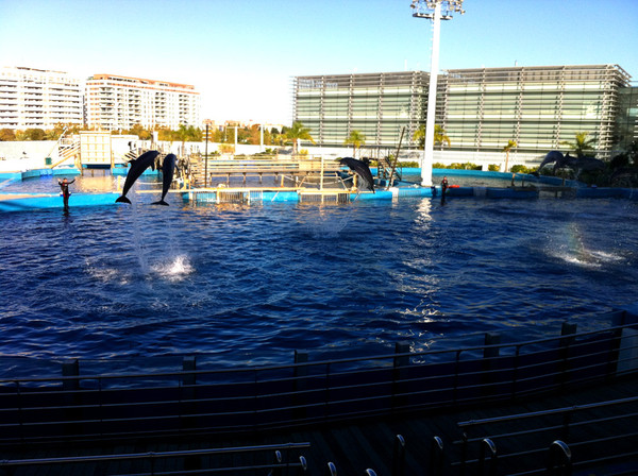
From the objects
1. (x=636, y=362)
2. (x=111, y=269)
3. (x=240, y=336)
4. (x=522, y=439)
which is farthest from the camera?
(x=111, y=269)

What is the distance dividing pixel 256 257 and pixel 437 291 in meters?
8.48

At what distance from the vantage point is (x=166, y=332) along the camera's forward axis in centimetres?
1406

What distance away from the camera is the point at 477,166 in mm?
72312

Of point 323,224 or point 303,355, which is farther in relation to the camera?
point 323,224

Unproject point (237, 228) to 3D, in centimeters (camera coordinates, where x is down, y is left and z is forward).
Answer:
(-51, 461, 3003)

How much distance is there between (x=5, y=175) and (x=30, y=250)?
107ft

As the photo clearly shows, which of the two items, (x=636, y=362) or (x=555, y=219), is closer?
(x=636, y=362)

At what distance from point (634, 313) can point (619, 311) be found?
0.27 meters

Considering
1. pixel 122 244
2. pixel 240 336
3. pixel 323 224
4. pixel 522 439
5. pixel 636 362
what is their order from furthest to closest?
pixel 323 224 > pixel 122 244 > pixel 240 336 > pixel 636 362 > pixel 522 439

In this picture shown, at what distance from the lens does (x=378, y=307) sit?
16.6 meters

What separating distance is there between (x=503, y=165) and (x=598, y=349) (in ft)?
221

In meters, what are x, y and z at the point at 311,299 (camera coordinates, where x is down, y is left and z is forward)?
(2.01, 0.26, 17.38)

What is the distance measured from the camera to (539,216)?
3588 cm

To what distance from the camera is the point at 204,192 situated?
132ft

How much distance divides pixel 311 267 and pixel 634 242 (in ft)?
56.7

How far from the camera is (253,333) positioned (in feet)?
47.0

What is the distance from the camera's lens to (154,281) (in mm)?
18594

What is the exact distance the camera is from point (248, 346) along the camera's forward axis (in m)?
13.3

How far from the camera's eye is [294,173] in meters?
48.0

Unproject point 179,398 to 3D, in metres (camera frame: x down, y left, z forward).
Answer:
(2.34, 2.03, 7.70)

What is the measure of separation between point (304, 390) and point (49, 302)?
1168cm

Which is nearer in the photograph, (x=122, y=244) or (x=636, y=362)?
(x=636, y=362)
